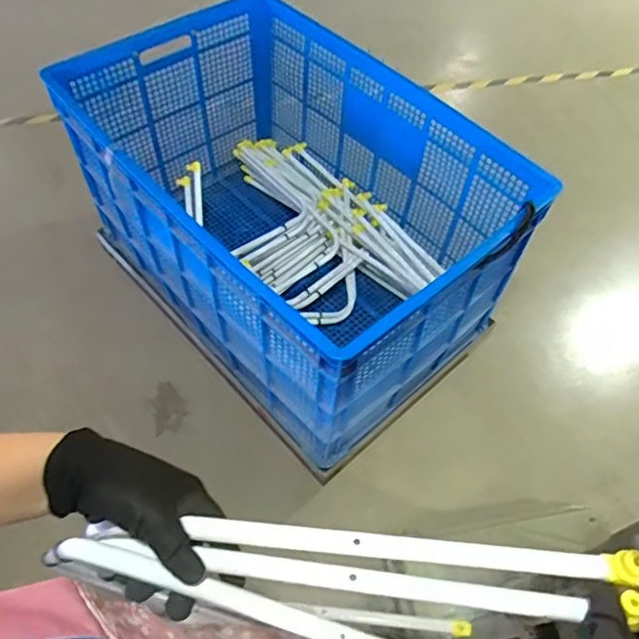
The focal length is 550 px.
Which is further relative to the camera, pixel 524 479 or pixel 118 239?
pixel 118 239

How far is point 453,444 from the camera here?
1508 mm

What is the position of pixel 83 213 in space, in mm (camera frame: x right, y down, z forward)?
(-887, -397, 2115)

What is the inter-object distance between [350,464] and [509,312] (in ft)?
2.898

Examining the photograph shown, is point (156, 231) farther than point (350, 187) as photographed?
No

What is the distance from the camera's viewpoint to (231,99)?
5.701 ft

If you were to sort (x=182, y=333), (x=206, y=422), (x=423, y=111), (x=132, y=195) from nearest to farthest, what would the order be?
(x=132, y=195)
(x=423, y=111)
(x=206, y=422)
(x=182, y=333)

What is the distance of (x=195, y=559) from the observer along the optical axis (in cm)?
39.5

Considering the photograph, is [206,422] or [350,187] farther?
[350,187]

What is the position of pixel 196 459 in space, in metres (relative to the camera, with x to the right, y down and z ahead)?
(-0.335, 0.384, 1.514)

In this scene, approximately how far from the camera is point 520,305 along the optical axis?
6.535 feet

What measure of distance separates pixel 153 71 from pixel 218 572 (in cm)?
140.8

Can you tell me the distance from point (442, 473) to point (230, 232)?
39.81 inches

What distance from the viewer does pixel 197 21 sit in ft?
4.757

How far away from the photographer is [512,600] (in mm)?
396

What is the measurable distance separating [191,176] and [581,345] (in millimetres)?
1332

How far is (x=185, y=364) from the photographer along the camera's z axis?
5.292 feet

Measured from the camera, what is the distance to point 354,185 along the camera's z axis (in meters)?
1.743

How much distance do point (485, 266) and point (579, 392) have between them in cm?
79.3

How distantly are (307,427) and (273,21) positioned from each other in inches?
44.07

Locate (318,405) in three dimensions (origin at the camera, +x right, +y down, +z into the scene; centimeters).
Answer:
(-0.3, 17.9, 113.7)

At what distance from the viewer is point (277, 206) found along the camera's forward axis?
1.863 m

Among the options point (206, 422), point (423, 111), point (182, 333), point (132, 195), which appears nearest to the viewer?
point (132, 195)
